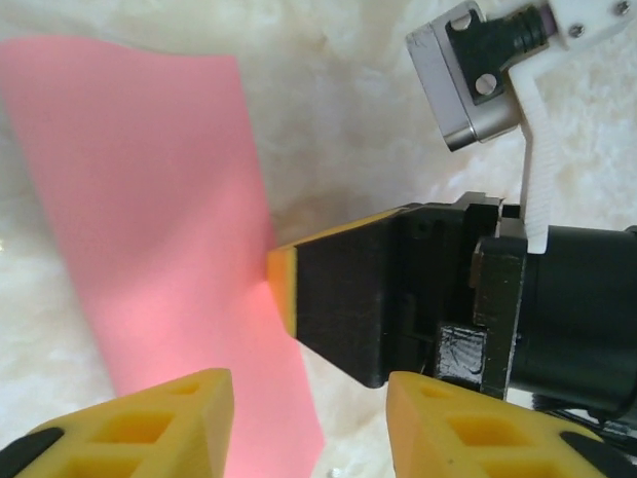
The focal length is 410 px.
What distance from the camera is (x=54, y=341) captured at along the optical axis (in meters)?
0.139

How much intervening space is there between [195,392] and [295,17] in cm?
16.5

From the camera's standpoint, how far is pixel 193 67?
157 mm

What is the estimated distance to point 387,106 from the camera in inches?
8.44

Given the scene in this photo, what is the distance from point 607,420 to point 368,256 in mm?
82

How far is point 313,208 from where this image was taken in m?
0.194

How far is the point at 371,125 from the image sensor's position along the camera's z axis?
8.24 inches

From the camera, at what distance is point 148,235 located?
6.03 inches

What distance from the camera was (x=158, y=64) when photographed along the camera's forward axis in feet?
0.491

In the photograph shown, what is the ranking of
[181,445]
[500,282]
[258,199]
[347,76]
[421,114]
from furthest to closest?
1. [421,114]
2. [347,76]
3. [258,199]
4. [500,282]
5. [181,445]

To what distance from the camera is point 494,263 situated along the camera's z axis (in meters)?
0.095

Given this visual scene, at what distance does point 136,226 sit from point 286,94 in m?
0.087

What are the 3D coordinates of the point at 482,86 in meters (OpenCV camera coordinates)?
(0.045, -0.042, 0.112)

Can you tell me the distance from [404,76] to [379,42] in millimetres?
23

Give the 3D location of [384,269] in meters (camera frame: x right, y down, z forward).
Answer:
(0.020, 0.009, 0.124)

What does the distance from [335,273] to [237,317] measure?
0.065m

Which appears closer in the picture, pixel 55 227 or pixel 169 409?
pixel 169 409

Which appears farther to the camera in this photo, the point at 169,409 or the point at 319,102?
the point at 319,102

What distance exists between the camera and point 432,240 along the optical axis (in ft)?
0.393

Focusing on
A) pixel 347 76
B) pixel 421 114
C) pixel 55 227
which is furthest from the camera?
pixel 421 114

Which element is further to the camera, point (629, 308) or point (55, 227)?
point (55, 227)

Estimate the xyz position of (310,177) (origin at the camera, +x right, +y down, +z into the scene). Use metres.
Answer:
(-0.004, -0.029, 0.192)

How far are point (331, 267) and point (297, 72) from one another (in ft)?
0.327
